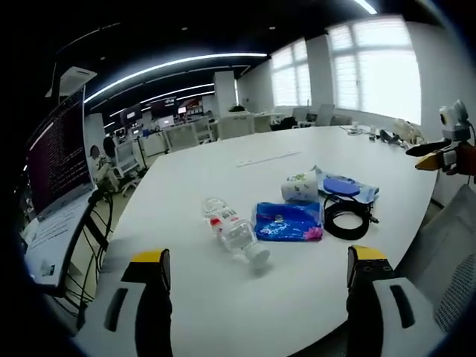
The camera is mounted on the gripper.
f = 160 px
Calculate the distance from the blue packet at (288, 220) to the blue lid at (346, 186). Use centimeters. 20.9
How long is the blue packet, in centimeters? 13.3
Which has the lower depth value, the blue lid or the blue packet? blue packet
